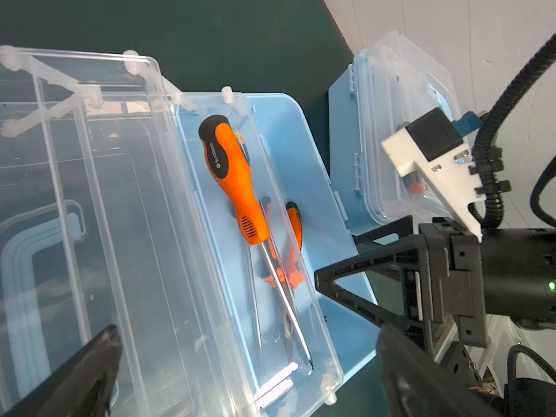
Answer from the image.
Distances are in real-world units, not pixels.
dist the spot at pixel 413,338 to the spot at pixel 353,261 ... 2.2 in.
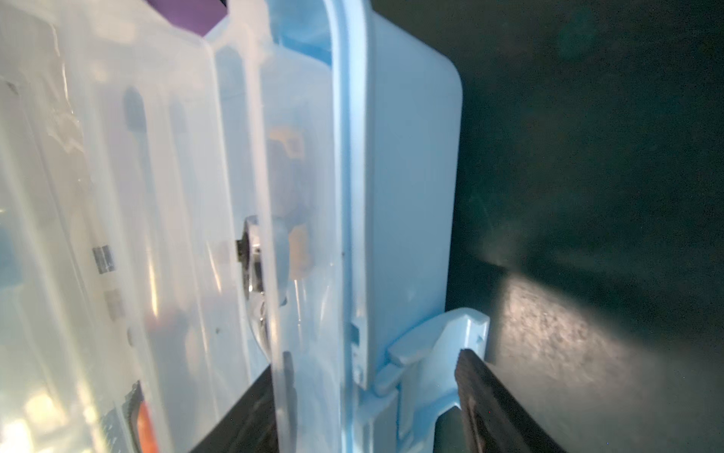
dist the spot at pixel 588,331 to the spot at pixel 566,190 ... 2.1 in.
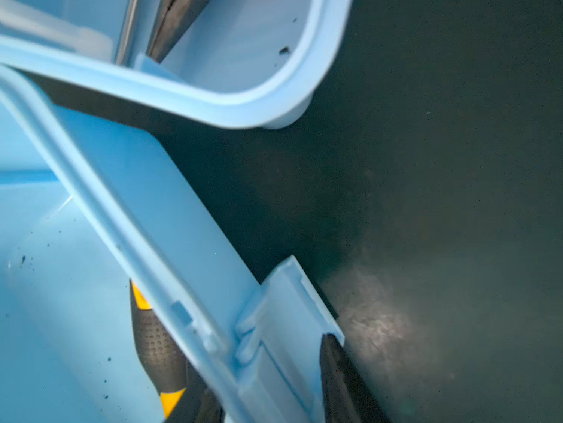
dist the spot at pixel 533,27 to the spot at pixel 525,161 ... 2.1 in.
